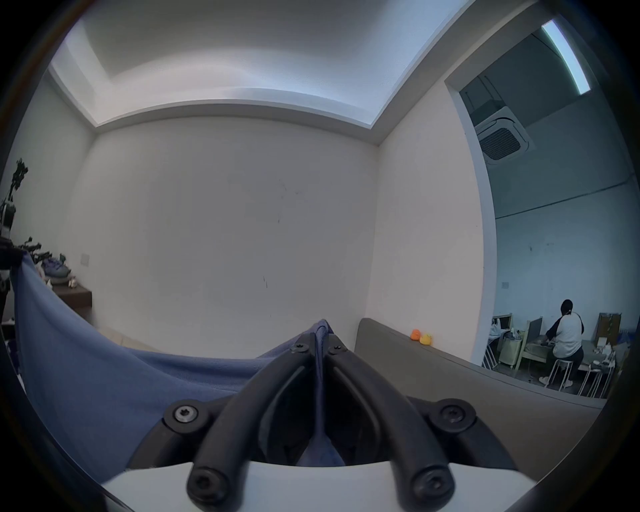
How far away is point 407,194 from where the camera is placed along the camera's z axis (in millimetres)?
988

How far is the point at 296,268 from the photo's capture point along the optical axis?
3.854 ft

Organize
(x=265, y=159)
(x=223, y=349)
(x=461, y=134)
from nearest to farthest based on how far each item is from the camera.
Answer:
1. (x=461, y=134)
2. (x=223, y=349)
3. (x=265, y=159)

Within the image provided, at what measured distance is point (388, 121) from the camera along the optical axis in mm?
1103

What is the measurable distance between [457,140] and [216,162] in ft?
4.793

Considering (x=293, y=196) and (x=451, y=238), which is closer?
(x=451, y=238)

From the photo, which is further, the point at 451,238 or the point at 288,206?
the point at 288,206

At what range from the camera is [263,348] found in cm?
107.5

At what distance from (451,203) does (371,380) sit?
0.834 meters

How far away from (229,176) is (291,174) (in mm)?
433

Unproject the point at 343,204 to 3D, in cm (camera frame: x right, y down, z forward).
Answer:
(16.8, -36.6, 128.9)

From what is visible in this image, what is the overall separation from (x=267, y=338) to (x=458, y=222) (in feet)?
3.895

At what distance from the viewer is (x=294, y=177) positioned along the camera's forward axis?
123.2cm

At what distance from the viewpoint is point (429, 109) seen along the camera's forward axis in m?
0.770

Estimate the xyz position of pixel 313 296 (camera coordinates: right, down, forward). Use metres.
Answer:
(-0.043, 0.252, 1.179)

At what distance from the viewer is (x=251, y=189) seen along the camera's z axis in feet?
3.805

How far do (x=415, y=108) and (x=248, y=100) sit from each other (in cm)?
122.0

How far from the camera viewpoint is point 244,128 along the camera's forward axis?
118.7 centimetres

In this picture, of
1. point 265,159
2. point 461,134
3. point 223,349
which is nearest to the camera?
point 461,134

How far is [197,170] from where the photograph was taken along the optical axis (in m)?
1.080

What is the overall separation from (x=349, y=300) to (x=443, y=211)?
794mm

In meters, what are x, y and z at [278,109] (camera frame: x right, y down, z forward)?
(-0.307, -1.099, 1.116)
